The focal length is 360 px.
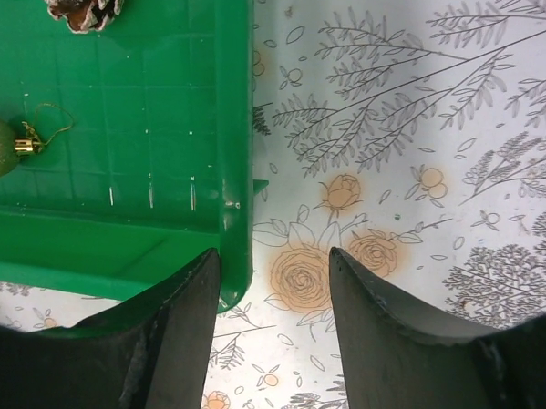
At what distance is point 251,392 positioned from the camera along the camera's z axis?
0.774 feet

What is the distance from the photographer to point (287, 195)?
197 mm

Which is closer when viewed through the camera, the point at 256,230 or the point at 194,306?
the point at 194,306

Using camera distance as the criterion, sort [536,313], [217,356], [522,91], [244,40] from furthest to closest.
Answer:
[217,356] > [536,313] > [522,91] > [244,40]

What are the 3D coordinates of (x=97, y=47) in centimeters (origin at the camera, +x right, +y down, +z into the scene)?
(-9.6, -8.6, 19.8)

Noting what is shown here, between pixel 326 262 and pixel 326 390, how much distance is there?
8.8cm

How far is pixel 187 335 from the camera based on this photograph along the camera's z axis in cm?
9.4

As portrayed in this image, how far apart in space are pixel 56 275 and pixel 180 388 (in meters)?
0.112

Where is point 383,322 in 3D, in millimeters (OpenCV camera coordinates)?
(23, 25, 75)

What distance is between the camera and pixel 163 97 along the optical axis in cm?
19.6

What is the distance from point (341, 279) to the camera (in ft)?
0.404

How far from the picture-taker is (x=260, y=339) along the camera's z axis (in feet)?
0.735

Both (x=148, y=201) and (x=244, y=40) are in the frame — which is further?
(x=148, y=201)

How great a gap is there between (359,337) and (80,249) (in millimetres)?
156

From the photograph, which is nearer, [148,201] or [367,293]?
[367,293]

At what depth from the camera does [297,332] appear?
217 millimetres

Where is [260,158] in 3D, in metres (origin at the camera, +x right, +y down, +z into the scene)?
(-0.007, -0.025, 0.195)

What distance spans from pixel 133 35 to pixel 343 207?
0.474ft

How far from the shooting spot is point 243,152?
13.4 cm

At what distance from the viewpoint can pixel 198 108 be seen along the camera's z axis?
0.193 meters

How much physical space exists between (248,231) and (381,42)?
4.30 inches

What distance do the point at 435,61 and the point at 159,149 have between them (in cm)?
15.0

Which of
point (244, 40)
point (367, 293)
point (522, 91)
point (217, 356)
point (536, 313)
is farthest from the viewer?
point (217, 356)
